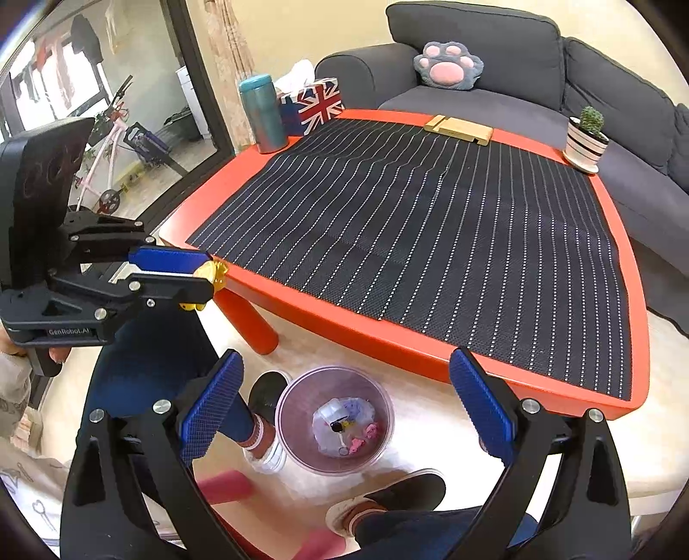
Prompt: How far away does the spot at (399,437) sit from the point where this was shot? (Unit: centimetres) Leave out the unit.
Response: 55.2

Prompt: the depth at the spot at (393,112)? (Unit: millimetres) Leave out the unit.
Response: 528

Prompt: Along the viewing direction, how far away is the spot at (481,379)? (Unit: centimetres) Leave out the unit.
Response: 8.3

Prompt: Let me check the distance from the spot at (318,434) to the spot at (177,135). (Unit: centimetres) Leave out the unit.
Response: 303.6

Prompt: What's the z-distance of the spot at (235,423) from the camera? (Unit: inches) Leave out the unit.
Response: 15.6

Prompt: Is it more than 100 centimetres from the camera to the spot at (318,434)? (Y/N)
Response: N

